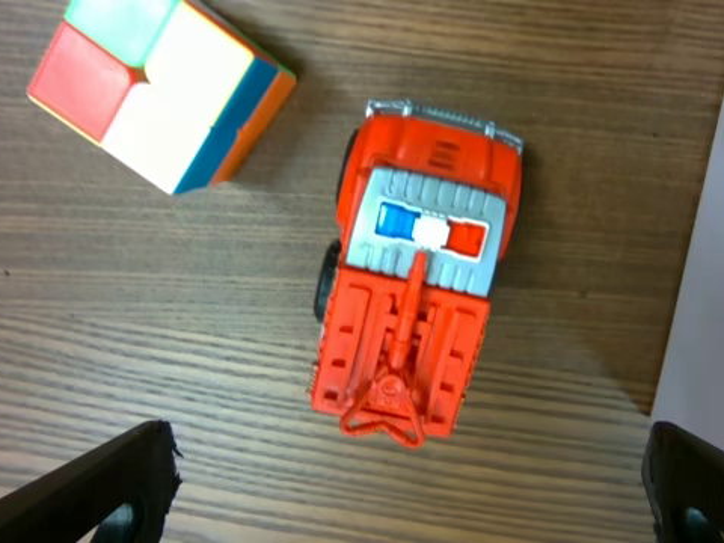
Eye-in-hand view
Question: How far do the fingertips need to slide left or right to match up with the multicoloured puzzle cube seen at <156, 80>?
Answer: left: 7 centimetres

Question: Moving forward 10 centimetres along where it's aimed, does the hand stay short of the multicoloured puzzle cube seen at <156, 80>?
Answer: nope

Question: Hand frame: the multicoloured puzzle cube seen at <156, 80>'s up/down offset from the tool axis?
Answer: up: 6 centimetres

